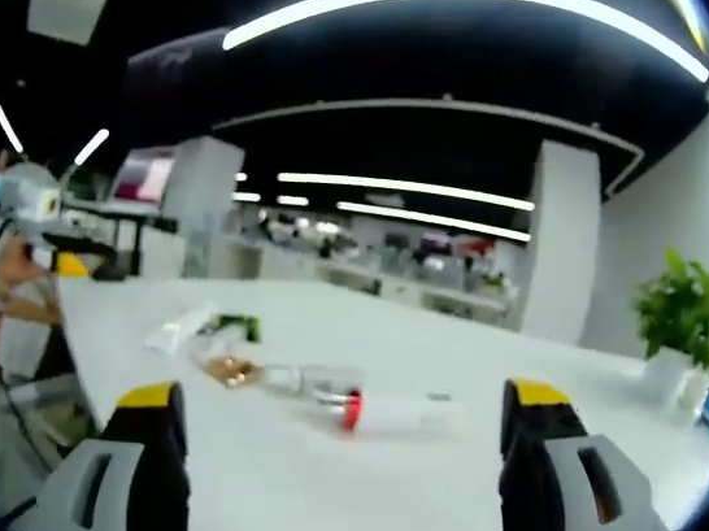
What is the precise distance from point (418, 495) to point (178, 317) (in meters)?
0.479

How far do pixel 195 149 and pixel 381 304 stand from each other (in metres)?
4.564

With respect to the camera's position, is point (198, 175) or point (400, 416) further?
point (198, 175)

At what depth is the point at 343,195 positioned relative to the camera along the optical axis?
5714mm

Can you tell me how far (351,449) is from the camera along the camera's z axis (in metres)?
0.224

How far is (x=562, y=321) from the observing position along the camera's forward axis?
2.048 m

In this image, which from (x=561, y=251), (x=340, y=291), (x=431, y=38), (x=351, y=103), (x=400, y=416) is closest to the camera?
(x=400, y=416)

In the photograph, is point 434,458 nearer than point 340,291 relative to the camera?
Yes

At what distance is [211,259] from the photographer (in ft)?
11.275

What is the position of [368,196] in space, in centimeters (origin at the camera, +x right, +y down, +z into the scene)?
(28.6, -142.4, 560.1)

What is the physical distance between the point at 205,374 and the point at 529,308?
2.702m

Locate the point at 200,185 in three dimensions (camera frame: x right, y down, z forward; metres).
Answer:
(-2.590, -1.368, 4.017)

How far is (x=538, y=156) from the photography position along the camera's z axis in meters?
2.457

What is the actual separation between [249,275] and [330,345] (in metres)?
3.462

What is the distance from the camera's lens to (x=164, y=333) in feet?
1.055

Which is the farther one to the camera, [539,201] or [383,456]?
[539,201]

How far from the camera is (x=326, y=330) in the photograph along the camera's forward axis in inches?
23.89

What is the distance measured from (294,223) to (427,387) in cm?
533.6

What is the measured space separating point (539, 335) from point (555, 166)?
166.9cm

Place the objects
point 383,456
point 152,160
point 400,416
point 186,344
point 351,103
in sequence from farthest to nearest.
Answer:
point 351,103, point 152,160, point 186,344, point 400,416, point 383,456

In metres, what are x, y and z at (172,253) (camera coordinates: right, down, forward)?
(-1.478, -0.095, 1.895)

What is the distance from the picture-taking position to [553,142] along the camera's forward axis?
208.9 centimetres

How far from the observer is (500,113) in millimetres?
2123
